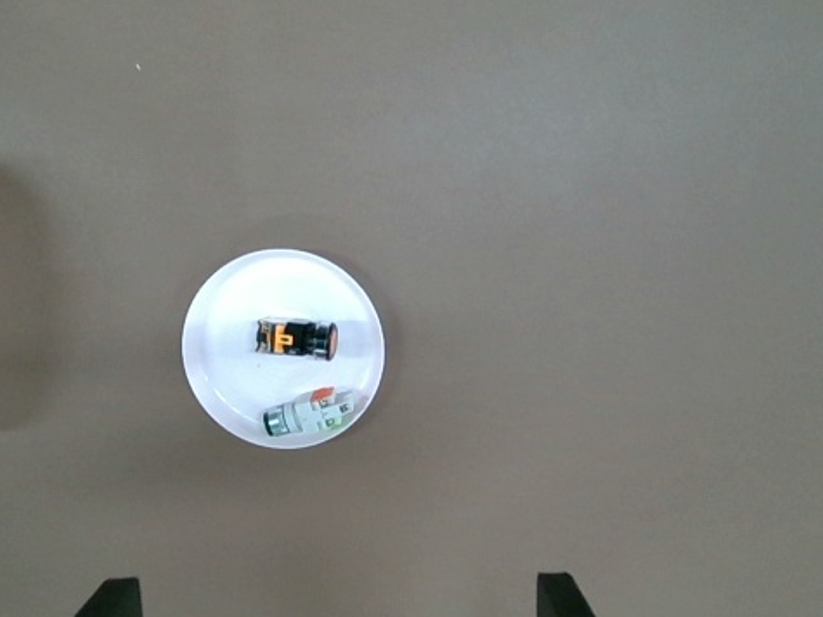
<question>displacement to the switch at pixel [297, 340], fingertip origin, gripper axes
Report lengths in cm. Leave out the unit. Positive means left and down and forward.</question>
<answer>(6.0, -1.4, 42.8)</answer>
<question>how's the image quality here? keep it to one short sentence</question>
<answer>it's a bit soft and low-res, but the main things are still easy to make out.</answer>
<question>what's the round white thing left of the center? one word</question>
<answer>plate</answer>
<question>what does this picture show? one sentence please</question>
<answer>a round white plate on a plain brownish-grey surface holds two small cylindrical parts, one black and orange and one white and silver, with two dark gripper tips at the bottom edge.</answer>
